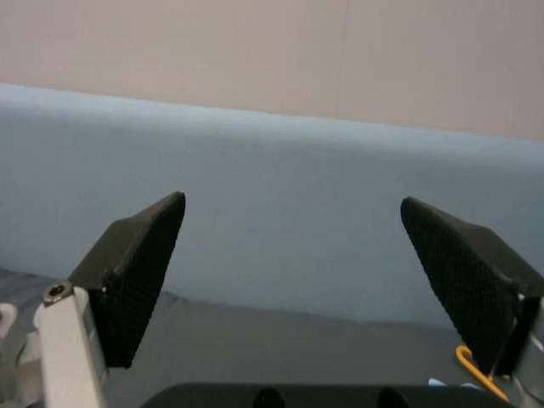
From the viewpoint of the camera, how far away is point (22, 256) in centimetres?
76.1

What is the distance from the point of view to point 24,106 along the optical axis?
64.6cm

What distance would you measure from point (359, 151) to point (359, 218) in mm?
118

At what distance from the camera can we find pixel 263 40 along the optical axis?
0.681 metres

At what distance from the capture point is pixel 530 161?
603 millimetres

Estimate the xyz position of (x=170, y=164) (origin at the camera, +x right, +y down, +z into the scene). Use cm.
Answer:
(-23.2, -7.2, 64.6)

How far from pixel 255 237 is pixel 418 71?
19.79 inches

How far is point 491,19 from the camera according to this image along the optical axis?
0.625m

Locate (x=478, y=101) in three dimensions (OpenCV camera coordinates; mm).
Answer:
(516, -192, 676)

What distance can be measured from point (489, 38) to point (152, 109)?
79.1 centimetres

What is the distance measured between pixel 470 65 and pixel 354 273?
1.531ft

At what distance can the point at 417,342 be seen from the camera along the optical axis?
0.637 m

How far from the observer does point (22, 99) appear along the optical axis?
64.9 cm

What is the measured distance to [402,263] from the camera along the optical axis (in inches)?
26.23

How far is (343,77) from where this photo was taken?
2.291 feet

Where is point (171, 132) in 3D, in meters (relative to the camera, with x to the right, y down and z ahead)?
(-0.224, -0.125, 0.628)

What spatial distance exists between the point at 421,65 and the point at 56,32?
0.914 m

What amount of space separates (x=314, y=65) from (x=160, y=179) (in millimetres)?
432
